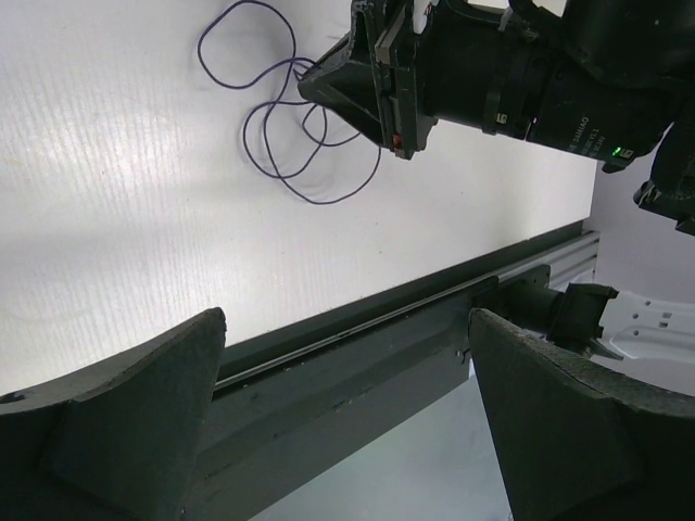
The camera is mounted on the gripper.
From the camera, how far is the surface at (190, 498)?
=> That's 33 cm.
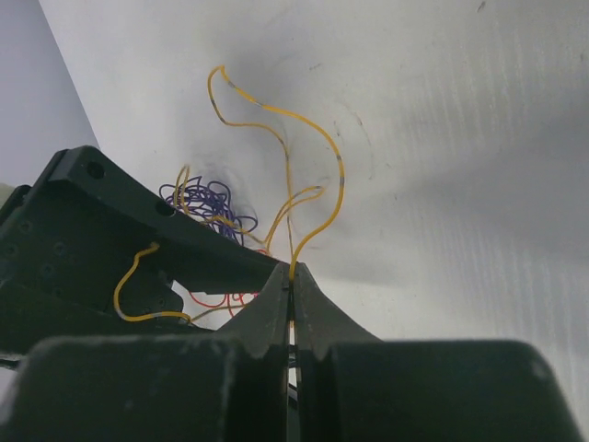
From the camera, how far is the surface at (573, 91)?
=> That's 11 cm.
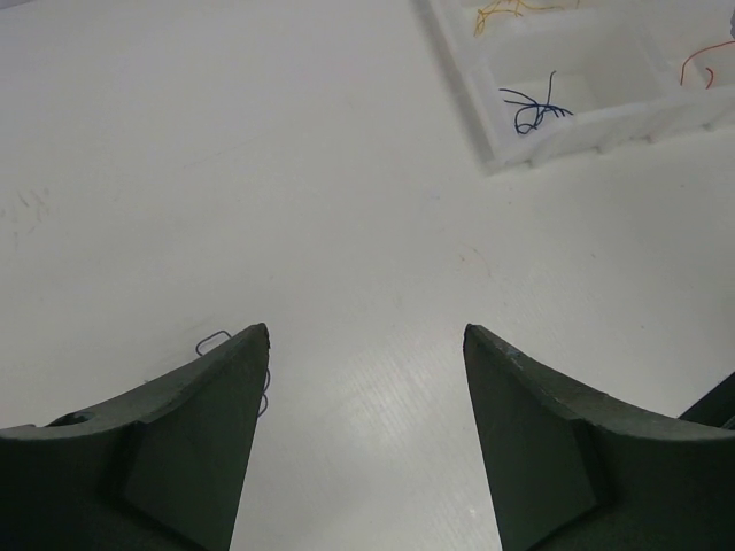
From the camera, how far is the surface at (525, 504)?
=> That's 9 cm.
